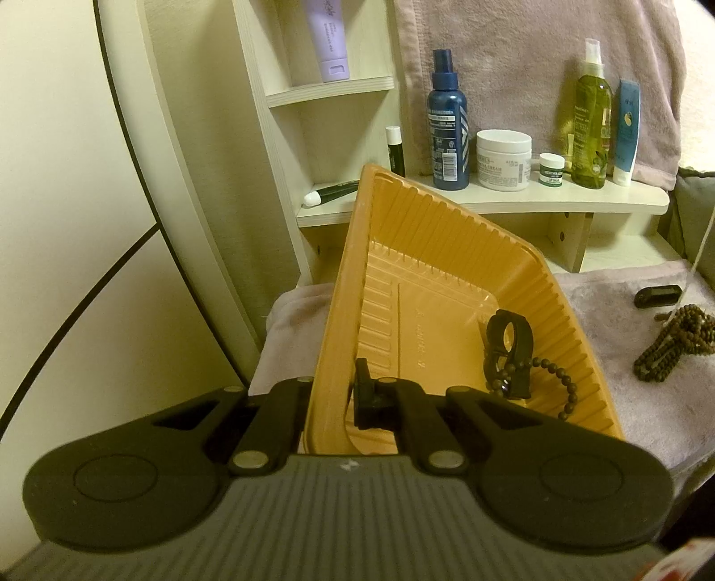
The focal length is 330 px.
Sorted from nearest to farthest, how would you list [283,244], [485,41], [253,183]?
[485,41] < [253,183] < [283,244]

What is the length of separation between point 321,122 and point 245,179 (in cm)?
12.0

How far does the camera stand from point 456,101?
0.272 metres

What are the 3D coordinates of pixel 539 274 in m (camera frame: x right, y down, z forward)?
(0.182, -0.008, 0.283)

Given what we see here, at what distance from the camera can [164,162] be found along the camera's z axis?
1.146 feet

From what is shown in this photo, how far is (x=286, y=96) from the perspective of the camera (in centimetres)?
25.5

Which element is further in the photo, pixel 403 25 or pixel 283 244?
pixel 283 244

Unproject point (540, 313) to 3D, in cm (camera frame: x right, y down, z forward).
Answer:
(17.0, 2.8, 26.0)

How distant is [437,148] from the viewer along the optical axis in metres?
0.304

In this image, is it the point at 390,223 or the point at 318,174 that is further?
the point at 318,174

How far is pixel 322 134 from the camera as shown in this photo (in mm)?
356

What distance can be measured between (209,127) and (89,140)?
153mm

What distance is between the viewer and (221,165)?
0.379 meters

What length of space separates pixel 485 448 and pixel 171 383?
17.11 inches

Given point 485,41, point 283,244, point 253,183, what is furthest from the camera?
point 283,244

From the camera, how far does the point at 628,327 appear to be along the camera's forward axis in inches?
9.71

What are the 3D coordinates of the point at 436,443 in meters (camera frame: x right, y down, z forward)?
(0.019, 0.035, 0.064)

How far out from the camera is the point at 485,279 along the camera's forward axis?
317 millimetres

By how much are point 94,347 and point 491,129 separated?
1.613ft

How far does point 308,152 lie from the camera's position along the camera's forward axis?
0.368 m

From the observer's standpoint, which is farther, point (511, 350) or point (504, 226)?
point (504, 226)

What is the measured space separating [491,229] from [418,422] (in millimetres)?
266

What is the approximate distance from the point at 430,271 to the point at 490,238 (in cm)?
6.9
